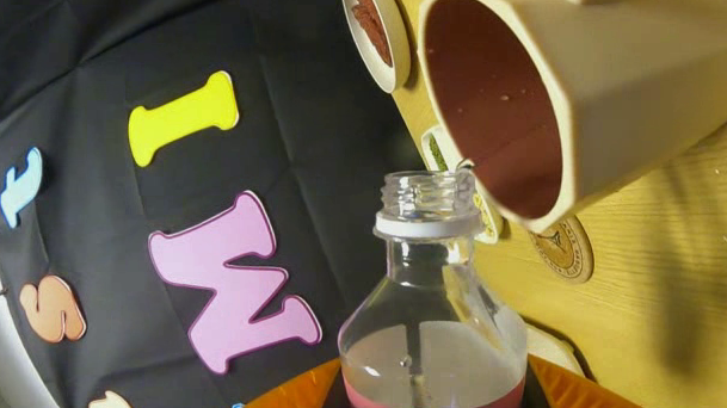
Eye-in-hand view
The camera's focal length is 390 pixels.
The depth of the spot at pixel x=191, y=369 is 70.9 cm.
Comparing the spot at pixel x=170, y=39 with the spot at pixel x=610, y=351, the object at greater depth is the spot at pixel x=170, y=39.
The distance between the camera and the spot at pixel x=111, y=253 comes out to 76.0 cm.
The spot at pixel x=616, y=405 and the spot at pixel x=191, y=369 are 83.7 cm apart.
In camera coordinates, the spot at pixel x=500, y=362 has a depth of 10.0 cm.
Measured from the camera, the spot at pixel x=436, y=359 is 10.1 cm away.
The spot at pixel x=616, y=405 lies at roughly 8.6 cm from the camera.
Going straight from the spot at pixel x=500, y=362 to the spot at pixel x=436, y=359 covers 1.9 cm.
